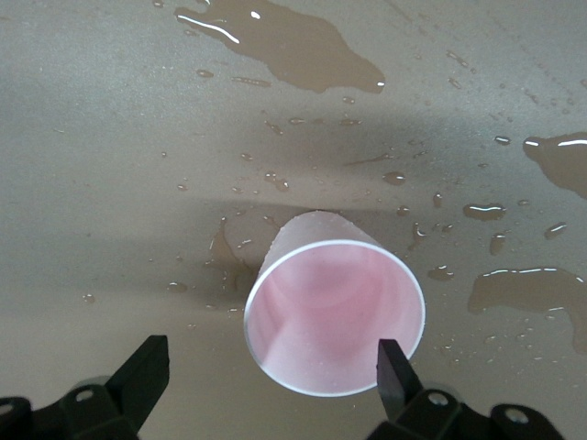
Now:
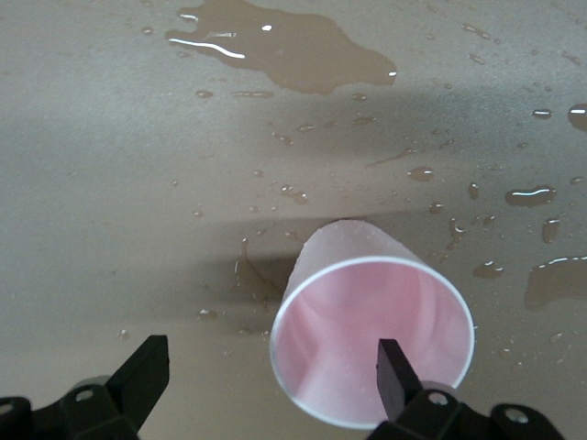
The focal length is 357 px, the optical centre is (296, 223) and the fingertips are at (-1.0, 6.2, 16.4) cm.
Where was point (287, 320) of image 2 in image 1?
[259, 294]
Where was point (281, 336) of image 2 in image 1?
[254, 306]
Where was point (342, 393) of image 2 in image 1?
[302, 365]
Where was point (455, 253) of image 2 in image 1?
[414, 254]
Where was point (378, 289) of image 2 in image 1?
[342, 278]
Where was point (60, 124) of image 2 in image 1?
[55, 79]
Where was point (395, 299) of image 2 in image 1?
[357, 289]
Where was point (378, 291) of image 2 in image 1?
[343, 278]
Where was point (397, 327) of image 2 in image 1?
[356, 313]
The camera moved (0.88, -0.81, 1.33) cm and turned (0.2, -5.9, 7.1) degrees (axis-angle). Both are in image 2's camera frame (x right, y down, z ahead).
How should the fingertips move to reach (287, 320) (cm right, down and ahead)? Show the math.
Match in image 1: (259, 294)
Lens distortion: small
Corrected for the turn = (259, 294) rotated by (-0.2, 5.9, -7.1) degrees = (305, 297)
Shift in y = 297 − 320 = -23 px
Pixels from centre = 297 − 223 = 74 px
Depth = (focal length × move down − pixels from centre × move ahead) ÷ shift = (357 × (-0.81) − 74 × 1.33) ÷ (-23) = (-289.17 − 98.42) ÷ (-23) = -387.59 ÷ (-23) = 16.9 cm
Right of the camera = (x − centre x) × depth ÷ focal length = (287 − 296) × 16.9 ÷ 357 = -0.4 cm
Down from the camera = (y − centre y) × depth ÷ focal length = (320 − 223) × 16.9 ÷ 357 = 4.6 cm
Offset = (right, down, depth) − fingertips = (-0.4, 4.6, 16.9) − (-1.0, 6.2, 16.4) = (0.6, -1.6, 0.5) cm
Between the fingers? maybe
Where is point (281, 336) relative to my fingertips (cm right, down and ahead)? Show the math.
Match in image 1: (254, 306)
Lens distortion: small
Corrected for the turn = (254, 306) rotated by (-0.2, 5.9, -7.1) degrees = (301, 309)
Shift in y = 309 − 336 = -27 px
Pixels from centre = 309 − 223 = 86 px
Depth = (focal length × move down − pixels from centre × move ahead) ÷ shift = (357 × (-0.81) − 86 × 1.33) ÷ (-27) = (-289.17 − 114.38) ÷ (-27) = -403.55 ÷ (-27) = 14.9 cm
Right of the camera = (x − centre x) × depth ÷ focal length = (281 − 296) × 14.9 ÷ 357 = -0.6 cm
Down from the camera = (y − centre y) × depth ÷ focal length = (336 − 223) × 14.9 ÷ 357 = 4.7 cm
Offset = (right, down, depth) − fingertips = (-0.6, 4.7, 14.9) − (-1.0, 6.2, 16.4) = (0.4, -1.5, -1.5) cm
Between the fingers? maybe
